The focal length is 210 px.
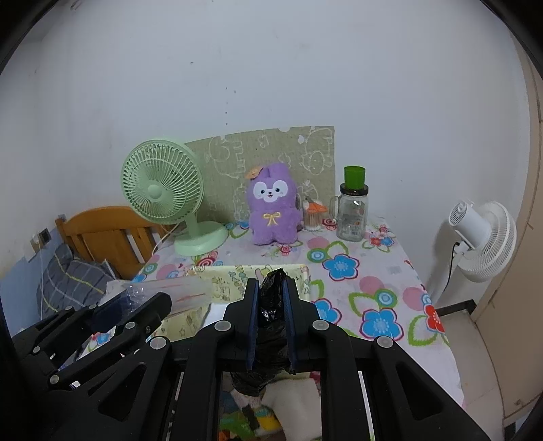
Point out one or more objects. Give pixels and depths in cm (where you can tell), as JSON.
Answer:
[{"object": "crumpled black plastic bag", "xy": [272, 302], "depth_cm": 12.3}, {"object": "white fan", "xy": [482, 234]}, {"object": "flowered tablecloth", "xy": [373, 299], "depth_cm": 35.2}]

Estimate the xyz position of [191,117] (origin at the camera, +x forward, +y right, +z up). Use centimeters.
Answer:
(53.7, -23.8, 34.9)

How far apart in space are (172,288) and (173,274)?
380 mm

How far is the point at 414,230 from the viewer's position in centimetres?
64.2

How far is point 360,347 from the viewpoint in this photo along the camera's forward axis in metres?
0.07

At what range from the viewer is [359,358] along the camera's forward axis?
0.06 m

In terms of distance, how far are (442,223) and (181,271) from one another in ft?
3.02

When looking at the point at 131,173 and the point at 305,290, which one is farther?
the point at 131,173

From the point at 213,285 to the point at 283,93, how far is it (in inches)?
20.23

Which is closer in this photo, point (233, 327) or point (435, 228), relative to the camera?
point (233, 327)

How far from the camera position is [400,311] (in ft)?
1.03

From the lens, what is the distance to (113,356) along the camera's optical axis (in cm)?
6.8

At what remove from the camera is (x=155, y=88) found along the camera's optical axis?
18.87 inches

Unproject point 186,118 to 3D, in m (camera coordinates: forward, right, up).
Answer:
(0.537, -0.255, 0.351)

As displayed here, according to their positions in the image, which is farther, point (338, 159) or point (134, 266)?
point (134, 266)

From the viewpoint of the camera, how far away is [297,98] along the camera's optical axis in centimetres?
48.9

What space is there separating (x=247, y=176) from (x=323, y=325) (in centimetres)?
54.8

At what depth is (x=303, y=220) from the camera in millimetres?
599
